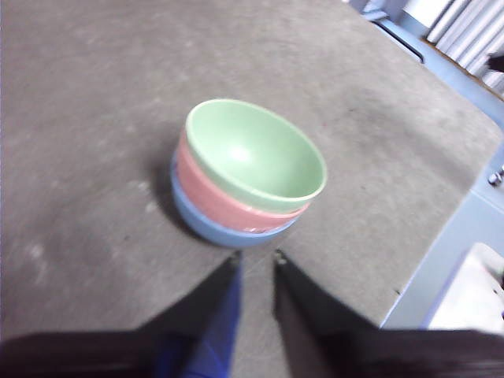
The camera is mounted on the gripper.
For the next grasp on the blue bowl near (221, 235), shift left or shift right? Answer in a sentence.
Relative to my fingers, the blue bowl near (221, 235) is on my left.
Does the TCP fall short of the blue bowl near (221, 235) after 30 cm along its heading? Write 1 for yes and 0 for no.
0
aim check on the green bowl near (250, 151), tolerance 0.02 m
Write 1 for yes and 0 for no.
0
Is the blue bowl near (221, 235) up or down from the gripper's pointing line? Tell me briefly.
The gripper should go down.
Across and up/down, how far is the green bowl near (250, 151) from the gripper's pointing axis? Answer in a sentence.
The gripper should go 0.9 cm to the left and 3.8 cm down.
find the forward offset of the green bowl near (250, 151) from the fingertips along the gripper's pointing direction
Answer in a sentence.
The along-axis distance from the fingertips to the green bowl near (250, 151) works out to 31.2 cm.
